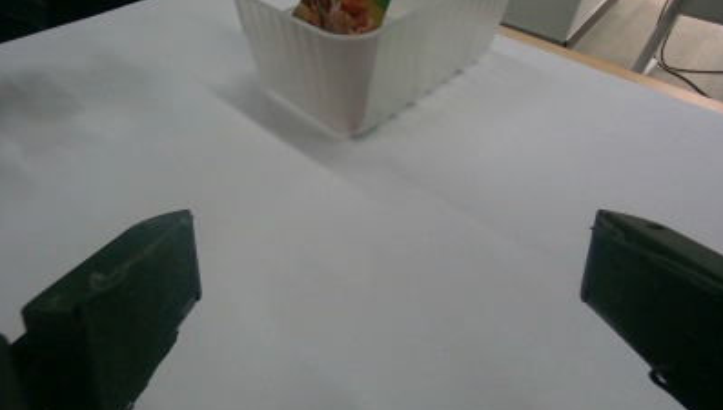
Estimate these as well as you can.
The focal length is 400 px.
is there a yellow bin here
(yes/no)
No.

I want the one farther from the camera, the bin at column 370, row 59 or the spot at column 35, row 112.
The spot at column 35, row 112.

